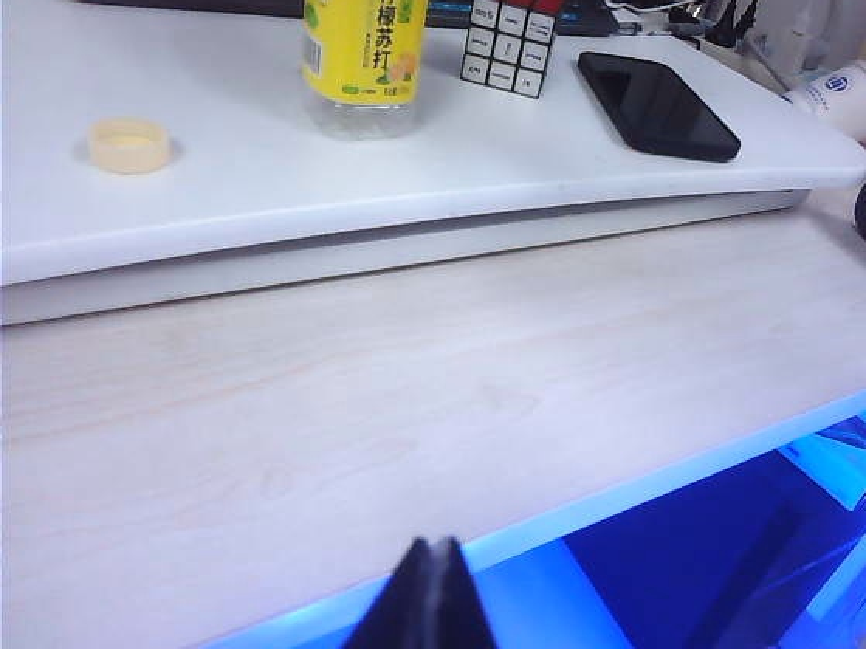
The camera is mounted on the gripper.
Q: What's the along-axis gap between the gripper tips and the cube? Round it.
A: roughly 0.43 meters
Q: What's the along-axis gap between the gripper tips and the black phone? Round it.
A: roughly 0.42 meters
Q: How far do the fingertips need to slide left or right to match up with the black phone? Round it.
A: right 0.11 meters
